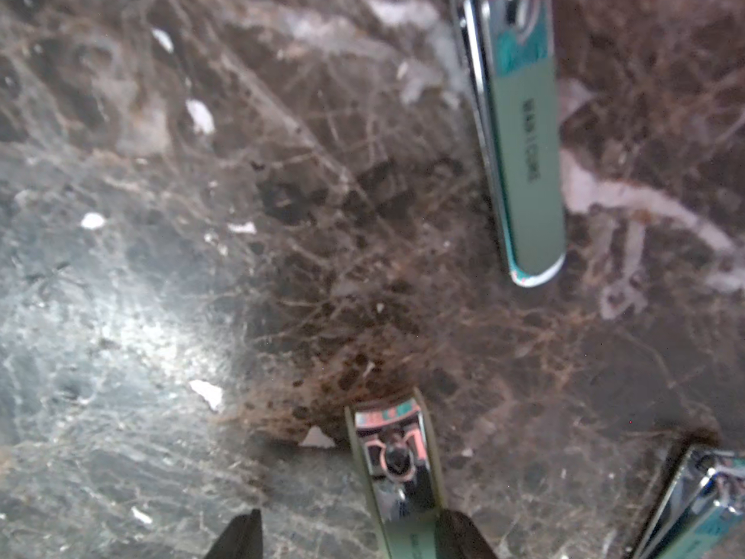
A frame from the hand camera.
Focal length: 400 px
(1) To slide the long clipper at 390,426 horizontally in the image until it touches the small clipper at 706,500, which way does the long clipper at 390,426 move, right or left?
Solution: right
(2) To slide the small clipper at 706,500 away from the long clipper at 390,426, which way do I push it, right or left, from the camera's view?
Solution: right
